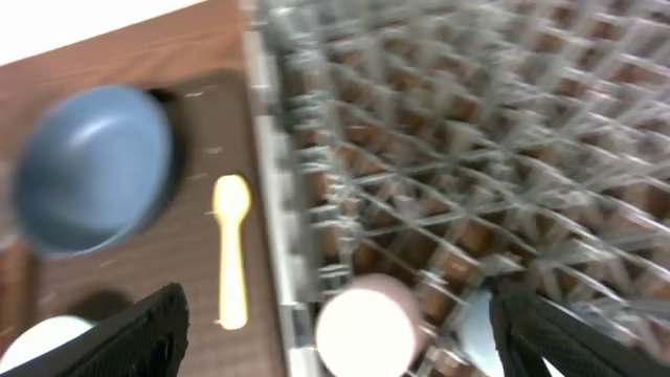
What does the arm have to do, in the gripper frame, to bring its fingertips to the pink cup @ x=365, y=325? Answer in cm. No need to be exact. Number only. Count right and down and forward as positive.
(+2, +9, +8)
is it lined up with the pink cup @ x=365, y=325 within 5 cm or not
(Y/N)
N
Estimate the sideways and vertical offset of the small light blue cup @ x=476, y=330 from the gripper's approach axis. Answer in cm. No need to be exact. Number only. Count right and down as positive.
(+12, +16)
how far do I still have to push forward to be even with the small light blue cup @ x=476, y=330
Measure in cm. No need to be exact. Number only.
14
